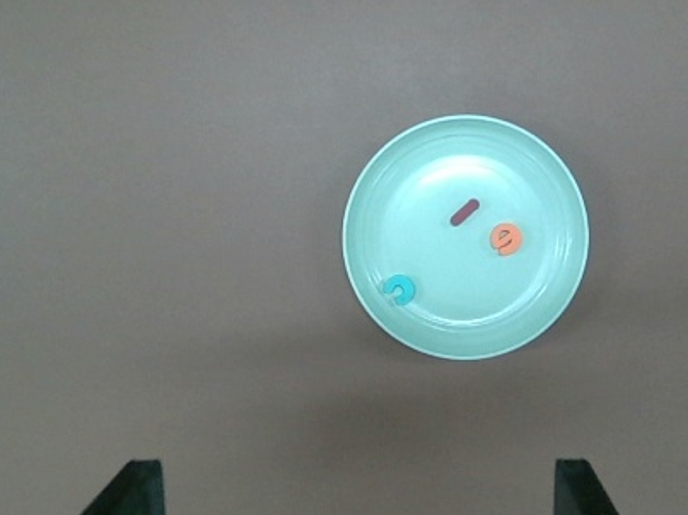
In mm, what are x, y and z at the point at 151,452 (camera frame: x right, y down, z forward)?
(-165, 168, 594)

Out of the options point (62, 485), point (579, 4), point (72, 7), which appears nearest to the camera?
point (579, 4)

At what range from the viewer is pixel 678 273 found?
53.6 cm

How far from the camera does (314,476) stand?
22.94 inches

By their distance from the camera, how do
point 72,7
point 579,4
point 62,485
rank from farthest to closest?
point 62,485, point 72,7, point 579,4

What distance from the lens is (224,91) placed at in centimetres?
55.4

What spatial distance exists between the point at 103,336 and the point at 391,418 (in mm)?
256

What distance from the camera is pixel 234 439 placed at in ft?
1.921

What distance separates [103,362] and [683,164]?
52.0 cm

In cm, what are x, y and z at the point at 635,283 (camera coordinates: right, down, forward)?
(24.7, 2.3, 54.1)

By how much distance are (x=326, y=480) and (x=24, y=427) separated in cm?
26.5

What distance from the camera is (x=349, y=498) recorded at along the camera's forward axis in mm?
582

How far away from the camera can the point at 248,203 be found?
563mm

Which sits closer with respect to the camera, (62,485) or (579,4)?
(579,4)

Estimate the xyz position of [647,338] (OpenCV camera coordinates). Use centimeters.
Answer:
(25.8, 6.9, 54.4)

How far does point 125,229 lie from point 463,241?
28.4 cm

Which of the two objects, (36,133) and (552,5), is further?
(36,133)

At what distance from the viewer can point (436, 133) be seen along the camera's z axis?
1.728ft

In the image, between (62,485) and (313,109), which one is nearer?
(313,109)

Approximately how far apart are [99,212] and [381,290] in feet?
0.809

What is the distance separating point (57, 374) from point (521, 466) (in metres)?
0.406

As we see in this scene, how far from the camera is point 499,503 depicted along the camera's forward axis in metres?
0.571

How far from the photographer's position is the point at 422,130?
1.715ft
